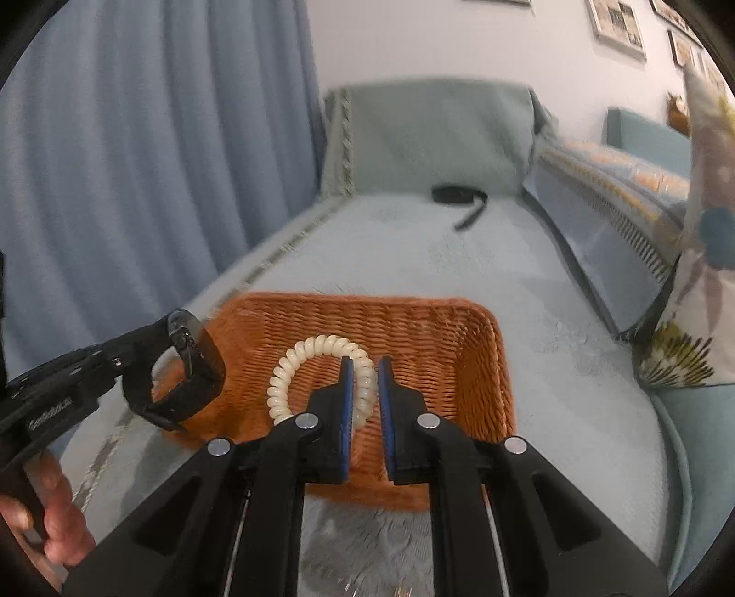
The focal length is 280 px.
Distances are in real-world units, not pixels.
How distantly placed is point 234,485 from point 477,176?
1.015 metres

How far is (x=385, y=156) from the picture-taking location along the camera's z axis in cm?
92.8

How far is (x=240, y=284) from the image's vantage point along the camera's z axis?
1.657 ft

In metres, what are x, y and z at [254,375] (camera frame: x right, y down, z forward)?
(-0.121, 0.084, 0.285)

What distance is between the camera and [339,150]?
96.6 cm

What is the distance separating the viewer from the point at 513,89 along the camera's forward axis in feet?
2.295

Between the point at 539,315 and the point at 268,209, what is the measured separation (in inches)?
30.27

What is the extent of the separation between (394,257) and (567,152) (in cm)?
59.5

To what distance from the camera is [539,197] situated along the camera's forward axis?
68.8 centimetres

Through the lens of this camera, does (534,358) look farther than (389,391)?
Yes

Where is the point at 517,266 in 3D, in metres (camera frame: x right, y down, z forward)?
(0.268, -0.057, 0.450)

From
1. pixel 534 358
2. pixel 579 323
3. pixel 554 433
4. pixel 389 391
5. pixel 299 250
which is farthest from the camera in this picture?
pixel 299 250

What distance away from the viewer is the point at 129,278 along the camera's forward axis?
0.402 m

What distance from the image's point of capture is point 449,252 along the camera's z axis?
508 millimetres

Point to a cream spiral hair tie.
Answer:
[294, 367]

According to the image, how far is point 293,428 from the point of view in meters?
0.071

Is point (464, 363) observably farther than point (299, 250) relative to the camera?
No

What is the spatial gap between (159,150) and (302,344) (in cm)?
58.9
